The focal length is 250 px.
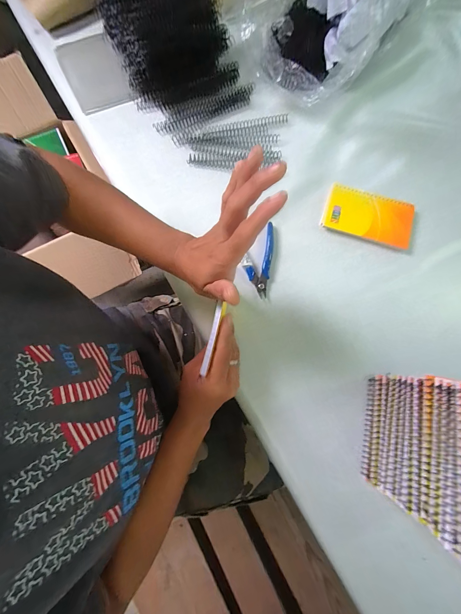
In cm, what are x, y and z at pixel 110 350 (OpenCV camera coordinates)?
(-12.8, 4.6, 26.6)

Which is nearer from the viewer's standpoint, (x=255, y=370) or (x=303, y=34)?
(x=255, y=370)

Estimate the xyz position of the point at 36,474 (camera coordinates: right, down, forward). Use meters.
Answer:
(-0.138, 0.120, 0.179)

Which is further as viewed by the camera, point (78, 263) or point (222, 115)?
point (78, 263)

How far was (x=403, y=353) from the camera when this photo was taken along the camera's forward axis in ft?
1.146

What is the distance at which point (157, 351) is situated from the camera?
1.473 feet

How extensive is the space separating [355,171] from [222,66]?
0.298m

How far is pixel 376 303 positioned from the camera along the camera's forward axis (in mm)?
373

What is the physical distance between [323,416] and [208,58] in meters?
0.607

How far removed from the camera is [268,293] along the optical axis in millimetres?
368

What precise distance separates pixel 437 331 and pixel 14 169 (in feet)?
1.736

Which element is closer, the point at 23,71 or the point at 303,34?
the point at 303,34

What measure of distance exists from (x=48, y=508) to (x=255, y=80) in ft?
2.083

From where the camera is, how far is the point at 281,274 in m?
0.379

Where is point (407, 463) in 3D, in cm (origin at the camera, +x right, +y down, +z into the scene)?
(17.9, 15.8, 25.4)

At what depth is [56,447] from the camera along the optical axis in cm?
19.7

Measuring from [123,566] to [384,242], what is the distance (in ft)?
1.686

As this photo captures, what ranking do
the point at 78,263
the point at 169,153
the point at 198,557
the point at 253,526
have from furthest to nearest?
the point at 253,526
the point at 198,557
the point at 78,263
the point at 169,153

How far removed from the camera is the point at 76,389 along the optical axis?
0.209 m

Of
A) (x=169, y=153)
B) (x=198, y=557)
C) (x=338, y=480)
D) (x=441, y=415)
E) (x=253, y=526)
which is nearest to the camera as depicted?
(x=441, y=415)

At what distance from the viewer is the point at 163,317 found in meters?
0.481

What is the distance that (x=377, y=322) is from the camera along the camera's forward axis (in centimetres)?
36.6

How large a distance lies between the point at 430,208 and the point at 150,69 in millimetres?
525
